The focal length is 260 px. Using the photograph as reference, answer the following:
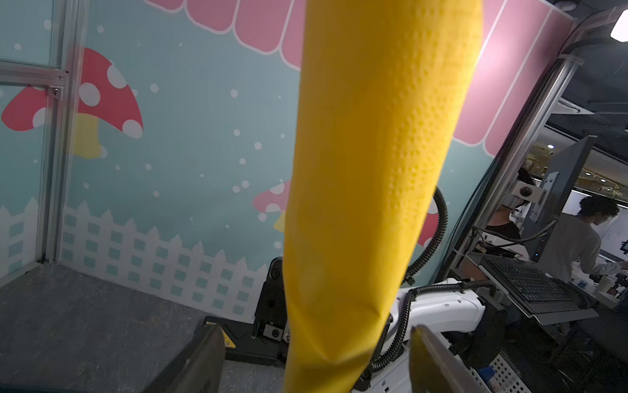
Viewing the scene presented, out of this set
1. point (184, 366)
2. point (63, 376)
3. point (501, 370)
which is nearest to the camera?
point (184, 366)

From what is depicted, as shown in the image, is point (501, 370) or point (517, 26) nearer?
point (517, 26)

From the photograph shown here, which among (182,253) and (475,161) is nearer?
(475,161)

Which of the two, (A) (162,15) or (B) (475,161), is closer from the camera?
(A) (162,15)

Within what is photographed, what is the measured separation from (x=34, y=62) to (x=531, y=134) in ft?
3.506

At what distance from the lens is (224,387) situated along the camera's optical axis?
21.68 inches

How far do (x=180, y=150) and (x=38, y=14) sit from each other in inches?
13.02

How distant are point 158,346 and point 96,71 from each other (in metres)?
0.588

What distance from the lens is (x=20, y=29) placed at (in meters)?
0.474

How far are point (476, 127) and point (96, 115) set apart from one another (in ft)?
2.938

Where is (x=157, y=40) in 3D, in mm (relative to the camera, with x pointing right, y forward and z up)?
(-341, 557, 317)

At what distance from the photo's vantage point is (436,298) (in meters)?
0.358

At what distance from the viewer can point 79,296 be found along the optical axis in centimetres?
60.5

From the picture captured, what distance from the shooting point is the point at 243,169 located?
0.637 metres

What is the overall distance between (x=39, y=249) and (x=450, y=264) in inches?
41.95

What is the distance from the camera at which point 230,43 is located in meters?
0.557

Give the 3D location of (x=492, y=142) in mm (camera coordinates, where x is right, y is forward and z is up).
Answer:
(436, 625, 123)

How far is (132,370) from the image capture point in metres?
0.517

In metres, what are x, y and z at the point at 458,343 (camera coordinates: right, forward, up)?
(0.221, 0.395, -0.209)

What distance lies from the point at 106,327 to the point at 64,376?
0.106 metres

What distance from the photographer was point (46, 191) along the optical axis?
623mm

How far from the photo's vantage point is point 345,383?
0.089 meters

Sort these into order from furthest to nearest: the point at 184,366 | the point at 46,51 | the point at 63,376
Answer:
1. the point at 46,51
2. the point at 63,376
3. the point at 184,366
